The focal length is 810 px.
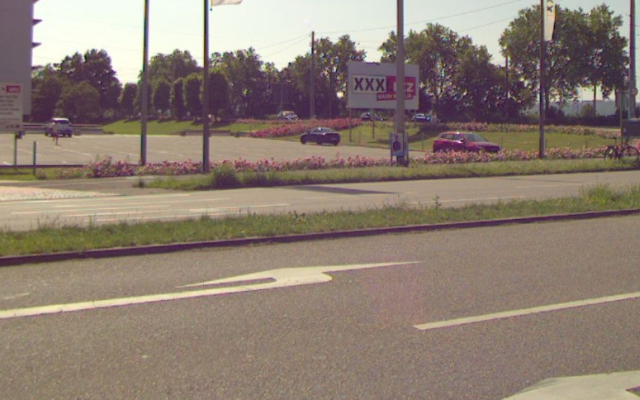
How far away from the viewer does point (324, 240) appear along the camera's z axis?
8.86m

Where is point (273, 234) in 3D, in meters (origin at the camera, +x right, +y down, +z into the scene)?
(-0.50, 0.35, 9.04)

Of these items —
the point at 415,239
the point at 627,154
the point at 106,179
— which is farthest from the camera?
the point at 627,154

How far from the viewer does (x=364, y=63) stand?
75910 mm

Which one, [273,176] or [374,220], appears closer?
[374,220]

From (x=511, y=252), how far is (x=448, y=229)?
62.0 inches

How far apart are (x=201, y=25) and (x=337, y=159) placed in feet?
23.4

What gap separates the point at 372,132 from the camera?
7541 centimetres

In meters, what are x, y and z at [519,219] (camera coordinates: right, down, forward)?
(2.59, 0.23, 10.53)

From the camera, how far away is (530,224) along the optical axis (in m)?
10.1

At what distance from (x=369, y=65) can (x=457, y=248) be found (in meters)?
69.1

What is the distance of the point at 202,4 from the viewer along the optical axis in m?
28.0

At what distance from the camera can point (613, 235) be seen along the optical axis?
9330 millimetres

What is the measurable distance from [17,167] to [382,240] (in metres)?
22.6

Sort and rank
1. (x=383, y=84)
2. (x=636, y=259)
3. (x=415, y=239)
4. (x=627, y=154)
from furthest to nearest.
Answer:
(x=383, y=84) → (x=627, y=154) → (x=415, y=239) → (x=636, y=259)

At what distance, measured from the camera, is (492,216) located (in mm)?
10518

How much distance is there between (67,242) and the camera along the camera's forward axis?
8.12 metres

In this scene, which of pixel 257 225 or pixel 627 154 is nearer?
pixel 257 225

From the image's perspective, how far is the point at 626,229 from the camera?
978cm

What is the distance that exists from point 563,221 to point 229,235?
14.3 feet

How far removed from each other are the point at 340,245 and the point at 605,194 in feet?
19.9

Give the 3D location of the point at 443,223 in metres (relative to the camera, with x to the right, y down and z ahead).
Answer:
(1.51, 0.27, 9.96)

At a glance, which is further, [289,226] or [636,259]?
[289,226]
